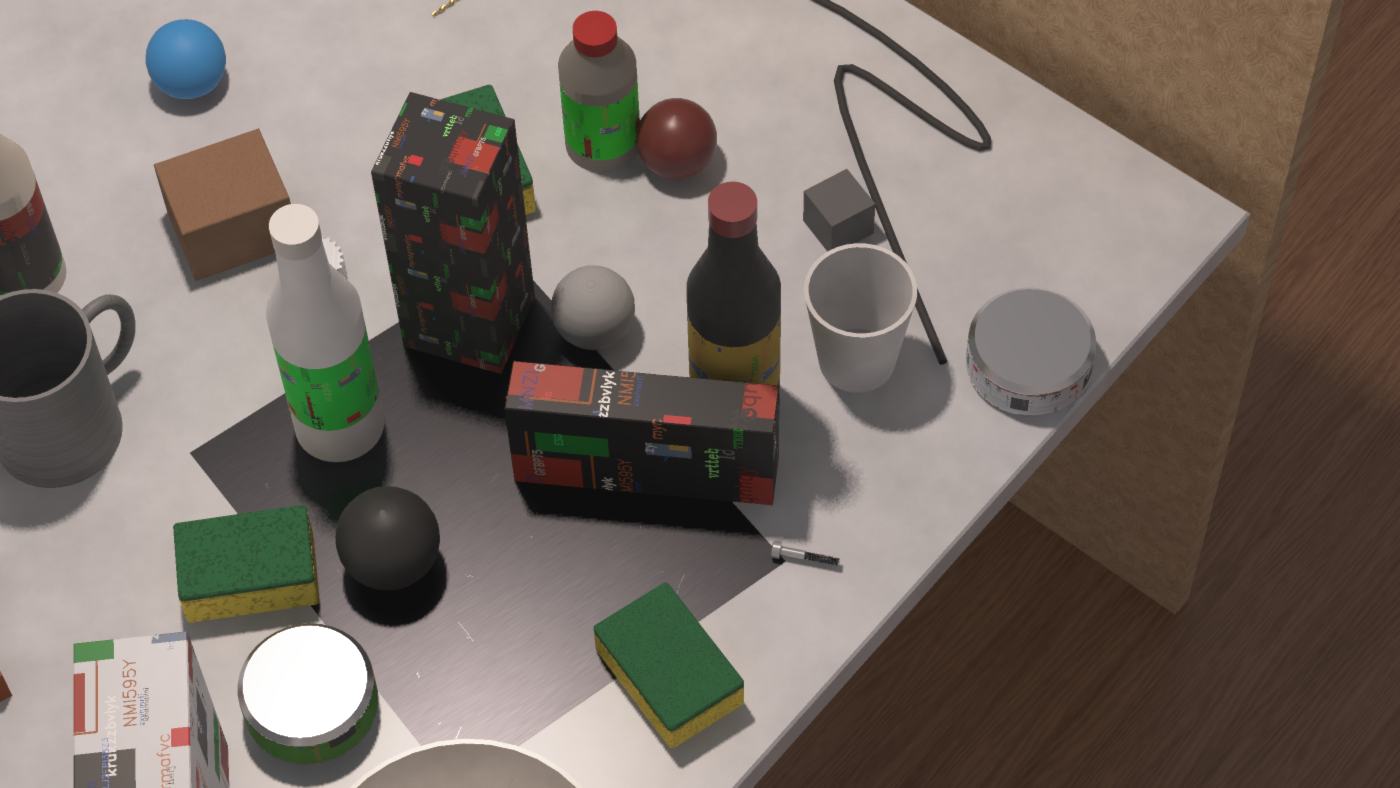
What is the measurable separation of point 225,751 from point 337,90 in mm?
528

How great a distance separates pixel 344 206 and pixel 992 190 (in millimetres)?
454

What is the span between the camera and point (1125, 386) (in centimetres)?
238.9

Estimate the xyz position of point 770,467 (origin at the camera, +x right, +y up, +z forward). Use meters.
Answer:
(0.045, -0.047, 1.906)

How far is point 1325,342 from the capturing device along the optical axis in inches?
108.16

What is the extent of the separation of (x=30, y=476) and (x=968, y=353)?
2.053ft

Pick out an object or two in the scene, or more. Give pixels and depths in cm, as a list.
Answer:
- cup (859, 306): 199.8 cm
- block (838, 211): 202.9 cm

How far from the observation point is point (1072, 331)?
1975 mm

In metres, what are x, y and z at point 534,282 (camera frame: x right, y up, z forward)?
(-0.114, 0.077, 2.045)

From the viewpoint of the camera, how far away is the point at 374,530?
186.9 cm

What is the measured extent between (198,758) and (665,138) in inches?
22.52

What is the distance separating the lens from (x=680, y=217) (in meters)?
2.07

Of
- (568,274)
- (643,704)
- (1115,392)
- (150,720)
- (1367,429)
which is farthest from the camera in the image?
(1367,429)

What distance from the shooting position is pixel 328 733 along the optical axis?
1829 mm

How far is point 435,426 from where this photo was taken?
1985 millimetres

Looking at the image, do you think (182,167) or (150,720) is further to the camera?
(182,167)

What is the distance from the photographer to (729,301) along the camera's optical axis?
184.5 cm

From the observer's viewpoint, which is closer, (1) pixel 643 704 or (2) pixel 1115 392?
(1) pixel 643 704
